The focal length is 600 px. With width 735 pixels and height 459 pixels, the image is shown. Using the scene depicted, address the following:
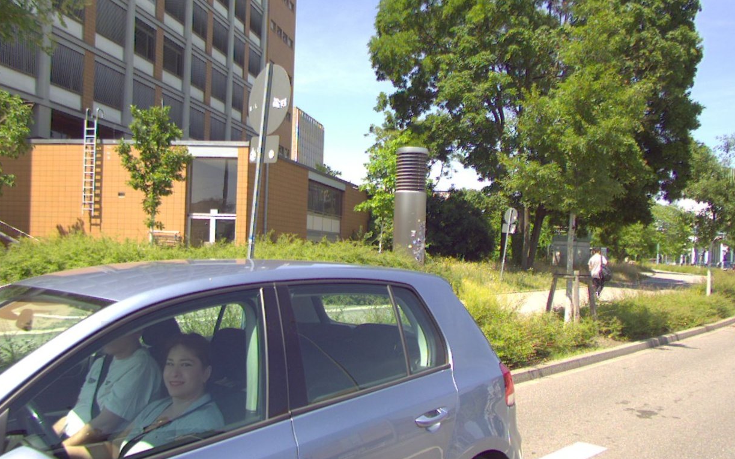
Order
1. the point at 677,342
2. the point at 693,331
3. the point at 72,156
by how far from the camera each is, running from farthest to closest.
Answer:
the point at 72,156, the point at 693,331, the point at 677,342

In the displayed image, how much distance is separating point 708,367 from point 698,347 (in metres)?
2.32

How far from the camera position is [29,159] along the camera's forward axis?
22.9 m

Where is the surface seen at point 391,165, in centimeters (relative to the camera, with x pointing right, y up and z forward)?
(78, 219, 2181)

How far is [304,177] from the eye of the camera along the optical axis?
27.5 metres

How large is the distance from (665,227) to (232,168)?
53.5 meters

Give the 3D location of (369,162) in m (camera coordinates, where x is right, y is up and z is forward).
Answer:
(0.00, 2.39, 22.41)

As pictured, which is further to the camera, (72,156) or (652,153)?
(652,153)

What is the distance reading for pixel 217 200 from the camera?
2540cm

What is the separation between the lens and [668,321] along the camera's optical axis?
13618 millimetres

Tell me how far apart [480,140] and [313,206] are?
33.4 ft

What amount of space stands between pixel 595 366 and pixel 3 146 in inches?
740

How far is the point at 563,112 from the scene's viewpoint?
11.3 m

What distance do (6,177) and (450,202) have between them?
2928 centimetres

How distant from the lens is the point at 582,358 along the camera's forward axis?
9.02 m

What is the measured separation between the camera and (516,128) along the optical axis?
1104cm

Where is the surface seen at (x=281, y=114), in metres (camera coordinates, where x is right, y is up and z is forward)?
(-0.74, 0.94, 5.07)

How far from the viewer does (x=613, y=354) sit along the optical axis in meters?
9.88

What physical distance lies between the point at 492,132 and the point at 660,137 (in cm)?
904

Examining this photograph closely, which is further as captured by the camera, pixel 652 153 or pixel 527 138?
pixel 652 153

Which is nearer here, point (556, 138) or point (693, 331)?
point (556, 138)

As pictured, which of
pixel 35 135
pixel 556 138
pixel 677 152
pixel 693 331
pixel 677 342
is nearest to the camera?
pixel 556 138

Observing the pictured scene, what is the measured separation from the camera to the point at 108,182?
22556 millimetres
